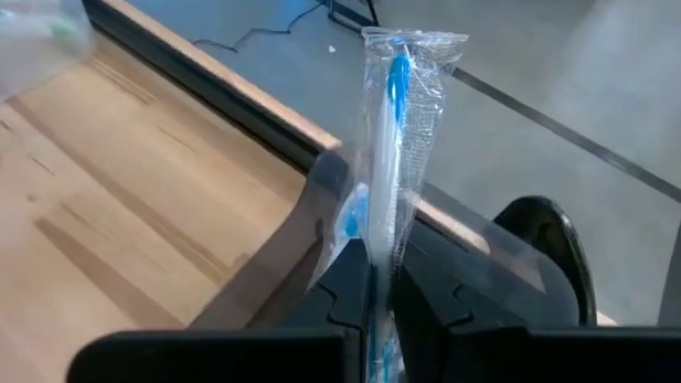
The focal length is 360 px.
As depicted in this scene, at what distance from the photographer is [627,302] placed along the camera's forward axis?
1157 millimetres

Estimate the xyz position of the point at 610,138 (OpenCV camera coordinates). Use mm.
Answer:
(1207, -237, 1550)

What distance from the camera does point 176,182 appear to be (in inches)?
9.99

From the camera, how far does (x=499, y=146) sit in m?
1.46

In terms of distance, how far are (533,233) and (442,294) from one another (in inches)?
7.54

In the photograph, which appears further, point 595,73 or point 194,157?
point 595,73

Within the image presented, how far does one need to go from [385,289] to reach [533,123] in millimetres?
1711

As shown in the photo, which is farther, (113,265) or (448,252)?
(113,265)

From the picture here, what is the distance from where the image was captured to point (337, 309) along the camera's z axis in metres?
0.06

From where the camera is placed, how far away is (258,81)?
1.51 m

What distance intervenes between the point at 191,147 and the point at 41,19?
15.8cm

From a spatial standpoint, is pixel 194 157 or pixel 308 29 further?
pixel 308 29

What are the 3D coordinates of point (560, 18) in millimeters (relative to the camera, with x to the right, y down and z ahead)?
(1266, -999, 2003)

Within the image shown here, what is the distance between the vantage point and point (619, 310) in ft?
3.74

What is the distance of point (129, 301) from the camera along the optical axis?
21.0cm

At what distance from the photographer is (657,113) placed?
1.67m

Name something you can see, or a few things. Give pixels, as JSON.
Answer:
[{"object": "wrapped blue toothbrush", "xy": [396, 123]}]

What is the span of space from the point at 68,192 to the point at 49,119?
7.2 cm
